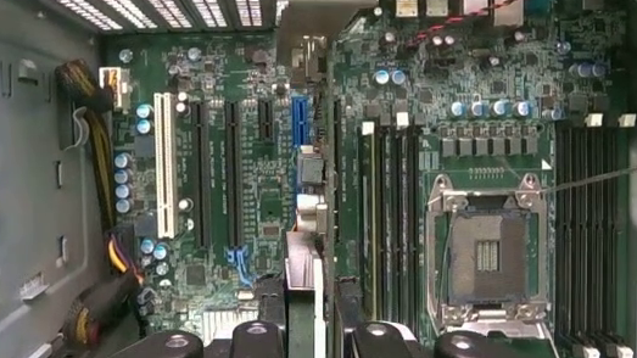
**Jaw opening for the empty processor socket? Tell me briefly.**
The empty processor socket: about 0.048 meters.

**Pick the nearer of the empty processor socket and the gpu. Tell me briefly.**
It looks like the gpu is nearer.

